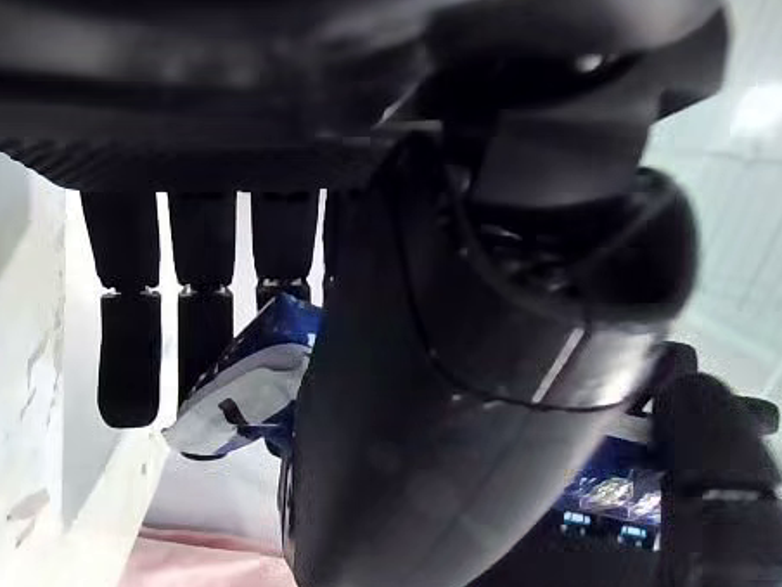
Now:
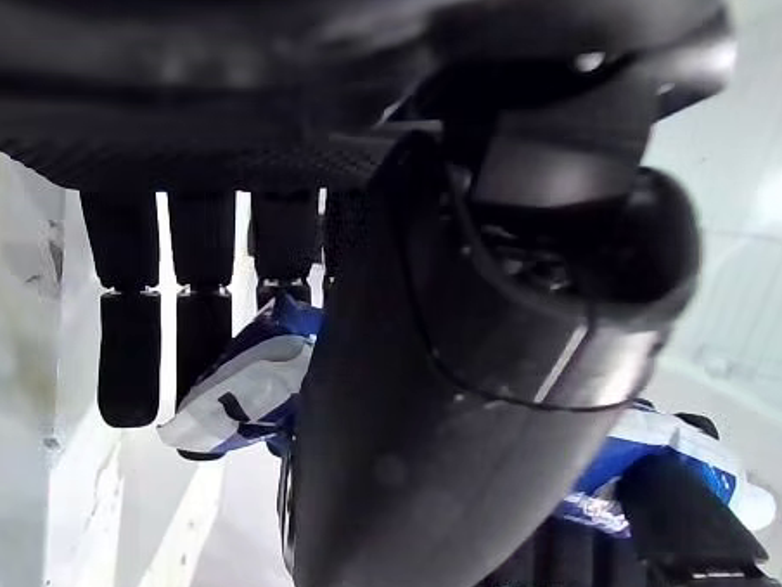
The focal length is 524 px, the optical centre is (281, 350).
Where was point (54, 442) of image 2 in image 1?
out of view
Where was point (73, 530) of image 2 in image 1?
[8, 421]
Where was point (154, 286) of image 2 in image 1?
on the gripper
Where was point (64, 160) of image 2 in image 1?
on the gripper
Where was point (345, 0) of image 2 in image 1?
on the gripper
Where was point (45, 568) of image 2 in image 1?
out of view
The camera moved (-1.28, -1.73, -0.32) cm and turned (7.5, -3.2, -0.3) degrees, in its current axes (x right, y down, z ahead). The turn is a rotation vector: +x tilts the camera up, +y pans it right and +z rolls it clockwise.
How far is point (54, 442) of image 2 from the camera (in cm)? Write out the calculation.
In image 1: out of view, so can't triangulate
Depth: about 17.6 cm
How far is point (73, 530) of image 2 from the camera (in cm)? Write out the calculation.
In image 1: (8, 421)
Lens distortion: small
Without the rotation = (8, 421) rotated by (-7.5, 3.2, 0.3) degrees = (37, 488)
Disparity in y = 488 - 530 = -42 px
Pixels from centre = 488 - 350 = 138 px
Depth = (focal length * move down - pixels from centre * move ahead) / disparity = (524 * (-1.73) - 138 * (-0.32)) / (-42) = (-906.52 - (-44.16)) / (-42) = -862.36 / (-42) = 20.5 cm
